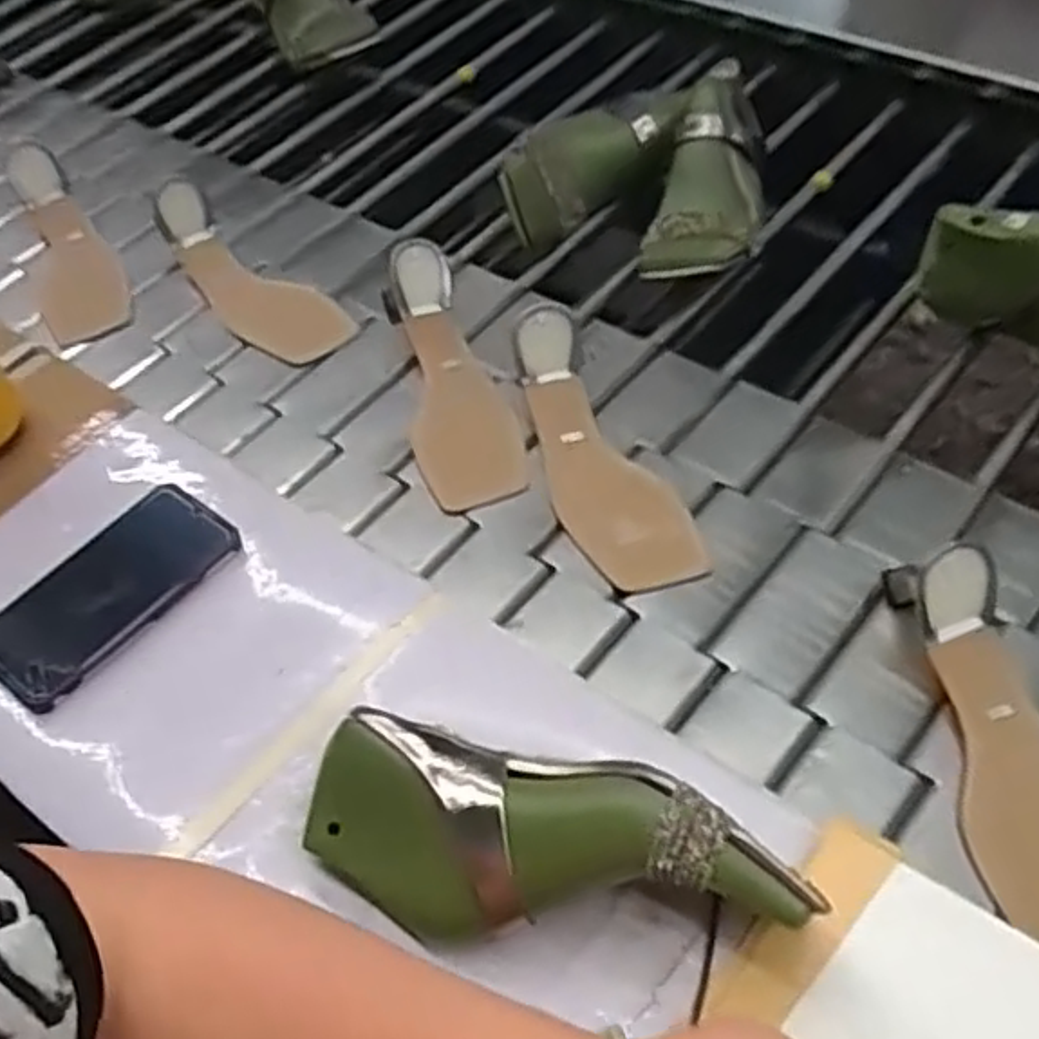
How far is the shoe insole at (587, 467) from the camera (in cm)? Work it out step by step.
Edges: (522, 315), (684, 583)
Physical span ≈ 21.2 cm
Span in pixels = √((684 - 522)² + (583 - 315)²) = 313 px
Focal length ≈ 1020 px
Distance from the camera = focal length × physical span / span in pixels = 1020 × 21.2 / 313 = 69.1 cm
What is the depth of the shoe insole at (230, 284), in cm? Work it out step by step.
Edges: (154, 197), (338, 349)
Physical span ≈ 19.5 cm
Span in pixels = √((338 - 154)² + (349 - 197)²) = 239 px
Distance from the camera = focal length × physical span / span in pixels = 1020 × 19.5 / 239 = 83.2 cm
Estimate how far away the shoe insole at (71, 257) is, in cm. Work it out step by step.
Edges: (19, 144), (105, 336)
Physical span ≈ 18.5 cm
Span in pixels = √((105 - 19)² + (336 - 144)²) = 210 px
Distance from the camera = focal length × physical span / span in pixels = 1020 × 18.5 / 210 = 89.9 cm
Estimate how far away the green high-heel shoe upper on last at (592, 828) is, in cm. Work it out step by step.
Edges: (309, 802), (827, 911)
Physical span ≈ 24.4 cm
Span in pixels = √((827 - 309)² + (911 - 802)²) = 529 px
Distance from the camera = focal length × physical span / span in pixels = 1020 × 24.4 / 529 = 47.0 cm
